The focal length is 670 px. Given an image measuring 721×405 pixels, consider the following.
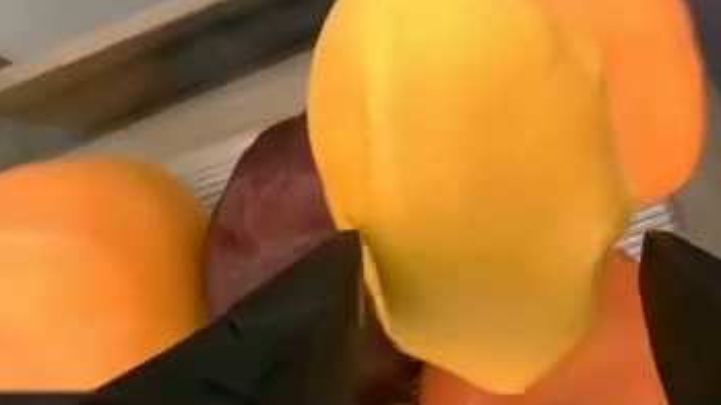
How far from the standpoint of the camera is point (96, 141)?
24.8 centimetres

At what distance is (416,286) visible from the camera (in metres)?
0.110

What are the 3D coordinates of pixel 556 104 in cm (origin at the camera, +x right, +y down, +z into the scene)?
(3.0, -1.5, 9.9)

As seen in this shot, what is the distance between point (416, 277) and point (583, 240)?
2.8 cm

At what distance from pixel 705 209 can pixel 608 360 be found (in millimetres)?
89

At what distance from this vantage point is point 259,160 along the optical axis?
17.4 centimetres

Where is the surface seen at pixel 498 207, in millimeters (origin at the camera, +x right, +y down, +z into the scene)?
(22, 1, 104)

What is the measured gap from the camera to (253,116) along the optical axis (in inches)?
9.52

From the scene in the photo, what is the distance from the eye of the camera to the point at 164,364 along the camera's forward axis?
0.068 metres

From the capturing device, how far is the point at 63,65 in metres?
0.221

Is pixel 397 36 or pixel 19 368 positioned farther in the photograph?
pixel 19 368

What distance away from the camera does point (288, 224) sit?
162 mm

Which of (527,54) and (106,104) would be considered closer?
(527,54)

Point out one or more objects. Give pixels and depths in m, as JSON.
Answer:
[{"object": "orange fruits", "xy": [44, 273], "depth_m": 0.160}, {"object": "yellow lemon-like fruit", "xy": [467, 170], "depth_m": 0.103}]

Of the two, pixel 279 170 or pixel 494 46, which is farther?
pixel 279 170

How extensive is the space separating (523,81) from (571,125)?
0.010 metres

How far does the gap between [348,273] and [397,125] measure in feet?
0.077

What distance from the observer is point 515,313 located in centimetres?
11.2
